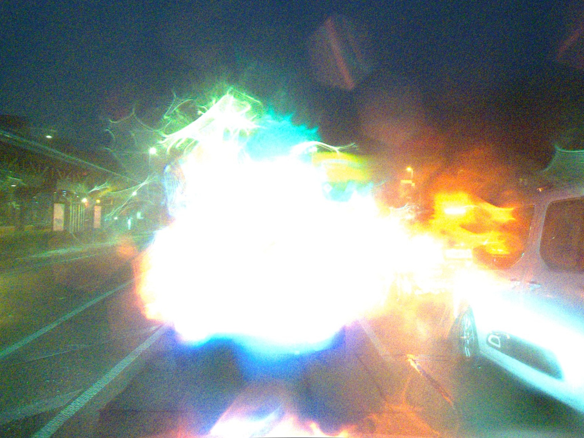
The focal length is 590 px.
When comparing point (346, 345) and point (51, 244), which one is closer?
point (346, 345)

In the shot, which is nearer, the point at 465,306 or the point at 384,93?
the point at 465,306

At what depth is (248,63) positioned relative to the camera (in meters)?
5.48

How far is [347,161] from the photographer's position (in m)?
49.9

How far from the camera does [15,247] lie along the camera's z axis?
822 inches

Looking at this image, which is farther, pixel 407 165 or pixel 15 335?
pixel 407 165

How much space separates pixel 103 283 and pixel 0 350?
281 inches

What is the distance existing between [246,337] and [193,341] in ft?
1.67

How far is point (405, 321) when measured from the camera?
29.2ft

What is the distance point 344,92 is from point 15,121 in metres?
26.1

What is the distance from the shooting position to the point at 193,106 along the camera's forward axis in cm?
2305

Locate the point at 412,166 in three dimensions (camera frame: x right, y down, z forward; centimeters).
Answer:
(924, -382, 4511)

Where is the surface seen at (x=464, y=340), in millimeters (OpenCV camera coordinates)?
(1873, 1251, 6374)

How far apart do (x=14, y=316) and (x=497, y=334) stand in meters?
7.10

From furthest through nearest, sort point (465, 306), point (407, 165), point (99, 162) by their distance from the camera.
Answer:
1. point (99, 162)
2. point (407, 165)
3. point (465, 306)

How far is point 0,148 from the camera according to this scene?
24.8 meters

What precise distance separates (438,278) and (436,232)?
2.39ft

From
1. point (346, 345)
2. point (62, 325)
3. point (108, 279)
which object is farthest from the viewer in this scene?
point (108, 279)

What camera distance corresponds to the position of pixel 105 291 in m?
12.1

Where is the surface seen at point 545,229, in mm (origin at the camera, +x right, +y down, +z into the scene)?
(2008, 75, 4653)

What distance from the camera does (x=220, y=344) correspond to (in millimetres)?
5589

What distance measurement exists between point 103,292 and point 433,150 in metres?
39.3

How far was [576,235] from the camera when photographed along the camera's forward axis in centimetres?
434
